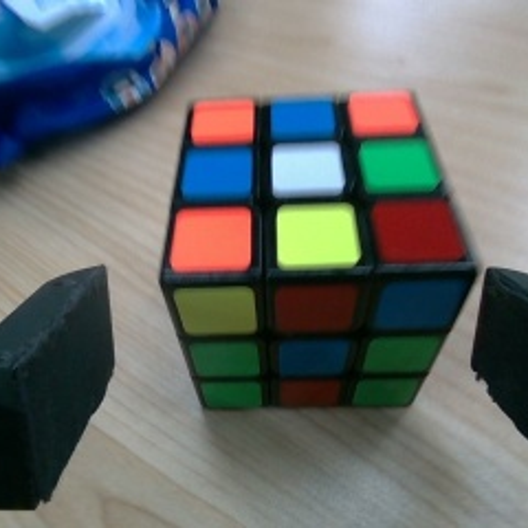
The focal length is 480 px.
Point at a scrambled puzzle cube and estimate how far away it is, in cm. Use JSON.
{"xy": [317, 262], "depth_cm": 8.6}
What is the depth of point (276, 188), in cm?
8.9
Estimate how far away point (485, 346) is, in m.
0.092
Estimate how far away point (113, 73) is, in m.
0.223
